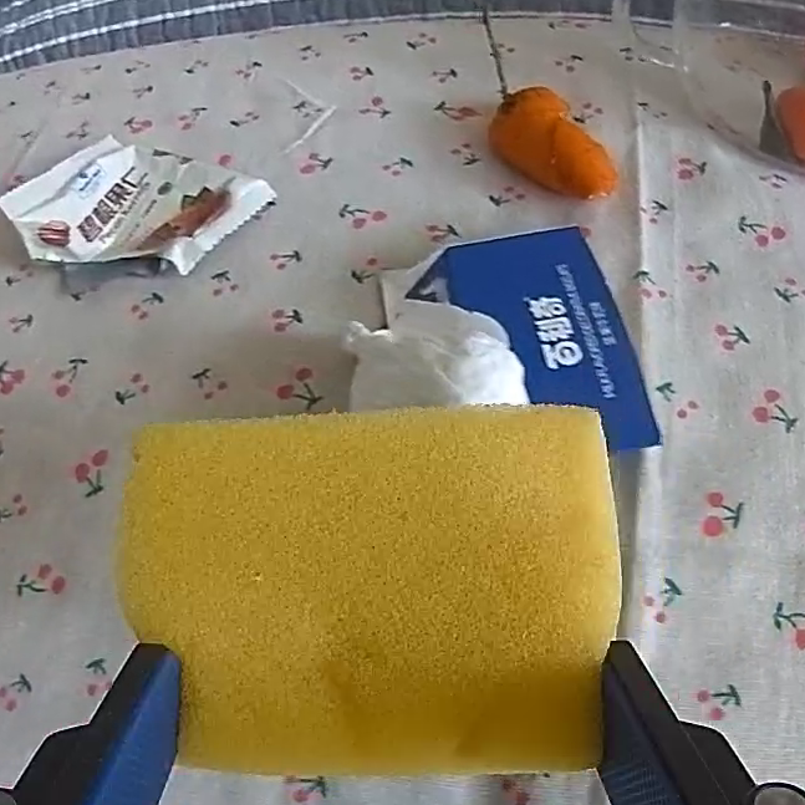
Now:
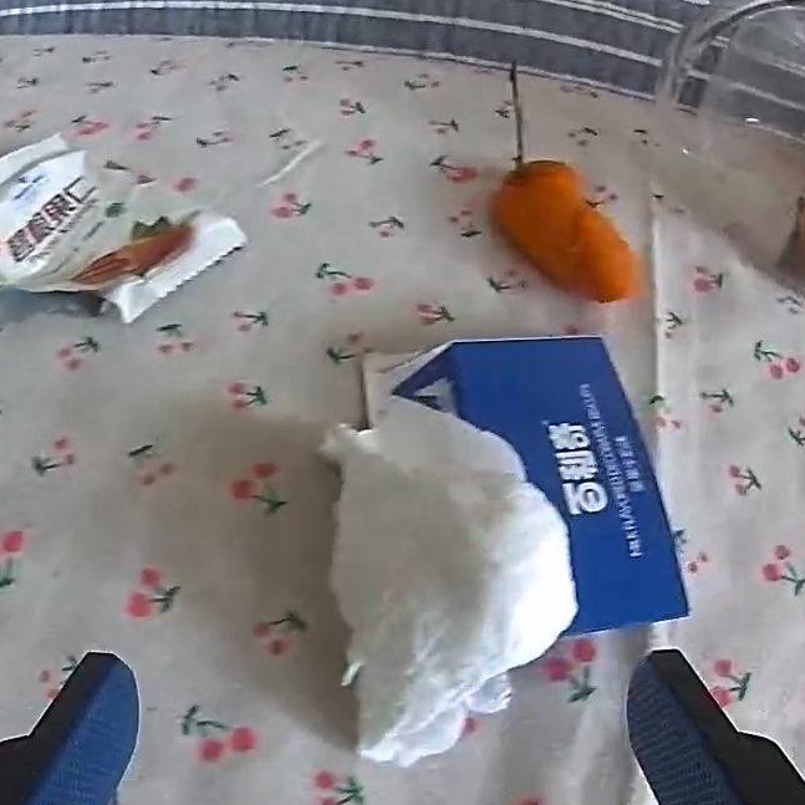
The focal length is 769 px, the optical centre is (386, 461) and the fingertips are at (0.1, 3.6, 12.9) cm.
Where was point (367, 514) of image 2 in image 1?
[373, 391]
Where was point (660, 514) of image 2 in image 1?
[633, 363]
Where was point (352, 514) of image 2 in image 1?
[362, 393]
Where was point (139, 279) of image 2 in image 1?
[189, 239]
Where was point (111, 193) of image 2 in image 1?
[160, 175]
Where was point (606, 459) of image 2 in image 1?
[581, 322]
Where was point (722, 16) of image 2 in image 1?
out of view
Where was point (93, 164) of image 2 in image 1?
[143, 154]
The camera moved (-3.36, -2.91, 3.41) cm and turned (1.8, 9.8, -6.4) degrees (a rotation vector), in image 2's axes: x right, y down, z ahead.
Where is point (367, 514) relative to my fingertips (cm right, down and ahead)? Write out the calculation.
Match in image 1: (373, 391)
Lens distortion: small
Corrected for the turn = (373, 391) rotated by (-1.8, -9.8, 6.4) degrees = (247, 406)
Disparity in x = 247 - 367 = -120 px
Pixels from centre = 247 - 386 = -139 px
Depth = (focal length * move right - pixels from centre * move ahead) / disparity = (769 * (-3.36) - (-139) * 3.41) / (-120) = (-2583.84 - (-473.99)) / (-120) = -2109.85 / (-120) = 17.6 cm
Right of the camera = (x - centre x) * depth / focal length = (367 - 386) * 17.6 / 769 = -0.4 cm
Down from the camera = (y - centre y) * depth / focal length = (514 - 461) * 17.6 / 769 = 1.2 cm
From the fingertips = (right, down, depth) - fingertips = (-0.4, 1.2, 17.6) - (0.1, 3.6, 12.9) = (-0.5, -2.4, 4.7) cm
Between the fingers? no
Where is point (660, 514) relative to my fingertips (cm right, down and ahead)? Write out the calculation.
Match in image 1: (633, 363)
Lens distortion: small
Corrected for the turn = (633, 363) rotated by (-1.8, -9.8, 6.4) degrees = (501, 411)
Disparity in x = 501 - 660 = -159 px
Pixels from centre = 501 - 386 = 115 px
Depth = (focal length * move right - pixels from centre * move ahead) / disparity = (769 * (-3.36) - 115 * 3.41) / (-159) = (-2583.84 - 392.15) / (-159) = -2975.99 / (-159) = 18.7 cm
Right of the camera ≈ 7.0 cm
Down from the camera ≈ 1.4 cm
From the fingertips = (right, down, depth) - fingertips = (7.0, 1.4, 18.7) - (0.1, 3.6, 12.9) = (6.9, -2.2, 5.8) cm
Between the fingers? no
